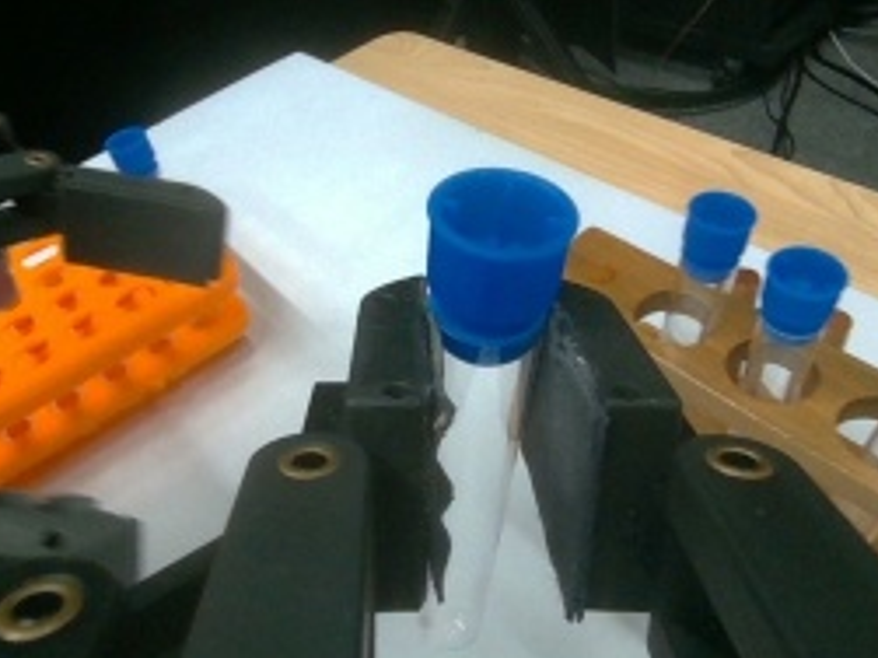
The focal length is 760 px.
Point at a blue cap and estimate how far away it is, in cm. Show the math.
Position in the image: (505, 218)
Endpoints: (501, 169), (501, 362)
Span in pixels = 362 - 169 = 193 px
Physical span: about 1.9 cm
Depth = focal length * physical span / span in pixels = 760 * 1.9 / 193 = 7.5 cm
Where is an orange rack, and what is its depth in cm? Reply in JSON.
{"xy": [103, 337], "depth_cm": 30.8}
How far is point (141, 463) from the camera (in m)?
0.320
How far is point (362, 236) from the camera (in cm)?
40.9
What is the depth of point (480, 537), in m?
0.102
